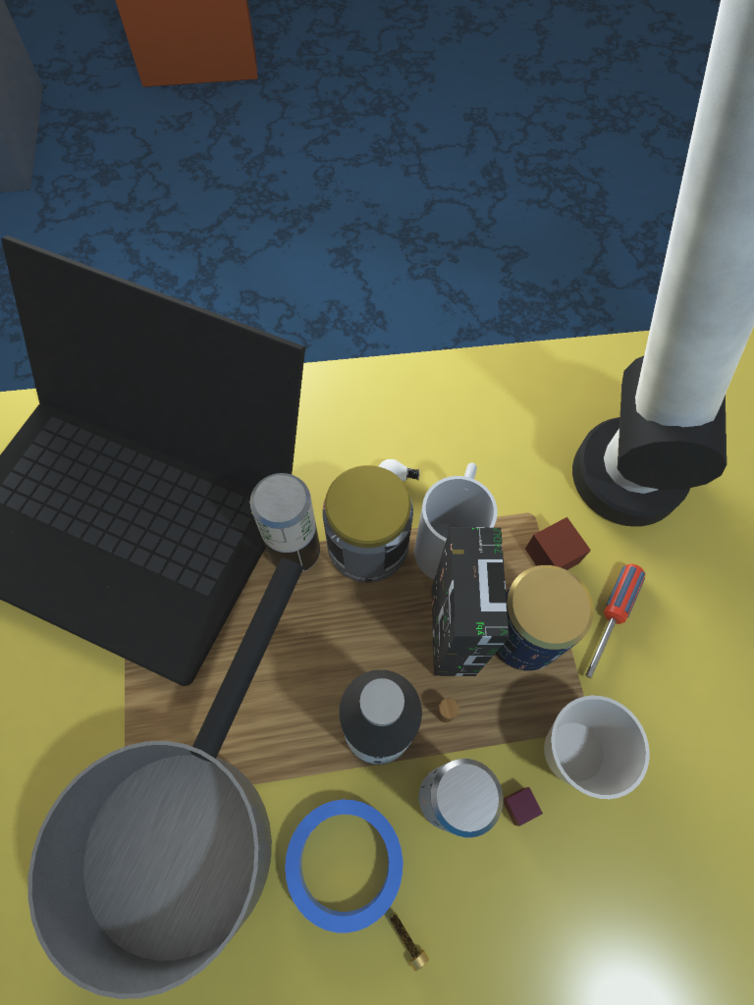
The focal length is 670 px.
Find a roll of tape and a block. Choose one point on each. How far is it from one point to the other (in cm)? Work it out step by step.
Roll of tape: at (299, 886), depth ≈ 55.5 cm
Block: at (521, 806), depth ≈ 58.3 cm
Offset across the image ≈ 19.9 cm
Depth offset = 58.3 − 55.5 = 2.8 cm
Total distance = √(offset across the image² + depth offset²) = √(19.9² + 2.8²) = 20.1 cm
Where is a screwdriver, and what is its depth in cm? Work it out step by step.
Position in the image: (619, 606)
Opposite edges: (587, 677), (637, 565)
Size in the image = √((637 − 587)² + (677 − 565)²) = 123 px
Actual size ≈ 12.6 cm
Distance from the camera = focal length × actual size / size in the image = 670 × 12.6 / 123 = 68.6 cm
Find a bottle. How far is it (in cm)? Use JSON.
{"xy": [380, 715], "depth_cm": 44.6}
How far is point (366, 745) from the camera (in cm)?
48.5
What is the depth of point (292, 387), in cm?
60.5
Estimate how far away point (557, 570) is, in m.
0.58
